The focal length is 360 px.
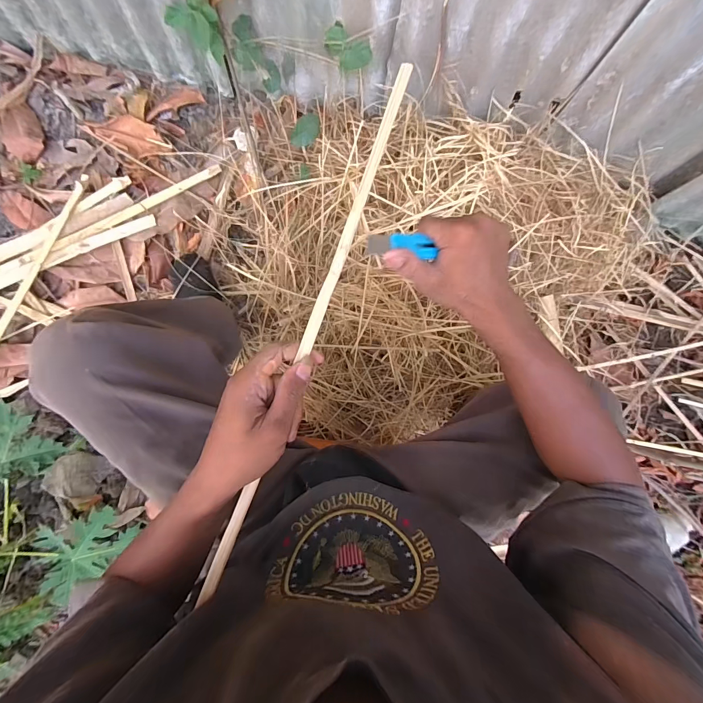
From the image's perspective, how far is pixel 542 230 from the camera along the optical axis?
2.313ft

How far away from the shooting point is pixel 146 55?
80.8 centimetres

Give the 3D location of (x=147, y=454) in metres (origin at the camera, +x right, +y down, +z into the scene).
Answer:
(-0.229, 0.115, 0.405)

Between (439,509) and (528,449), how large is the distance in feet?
0.44

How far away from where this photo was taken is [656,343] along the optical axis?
2.985 ft

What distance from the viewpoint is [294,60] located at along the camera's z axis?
0.76 m

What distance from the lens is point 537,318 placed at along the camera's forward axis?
71.2cm

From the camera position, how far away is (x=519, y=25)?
23.94 inches

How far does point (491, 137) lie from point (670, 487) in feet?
2.90

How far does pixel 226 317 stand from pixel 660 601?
0.66 meters

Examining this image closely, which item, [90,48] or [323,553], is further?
[90,48]

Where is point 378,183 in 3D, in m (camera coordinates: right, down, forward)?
(0.058, -0.359, 0.773)

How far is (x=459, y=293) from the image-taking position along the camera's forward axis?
32.4 centimetres

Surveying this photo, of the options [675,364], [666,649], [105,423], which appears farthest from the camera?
[675,364]

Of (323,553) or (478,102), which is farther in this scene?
(478,102)

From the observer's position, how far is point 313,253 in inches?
31.96

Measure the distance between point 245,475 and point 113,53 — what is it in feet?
3.42

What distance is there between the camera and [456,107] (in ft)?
2.45

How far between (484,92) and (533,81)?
88 millimetres

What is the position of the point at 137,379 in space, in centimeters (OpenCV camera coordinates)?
(-22.7, 3.0, 38.4)

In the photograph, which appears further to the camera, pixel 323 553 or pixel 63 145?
pixel 63 145

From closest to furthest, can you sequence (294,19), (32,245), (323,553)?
(323,553)
(294,19)
(32,245)

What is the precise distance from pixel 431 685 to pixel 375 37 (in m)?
0.95
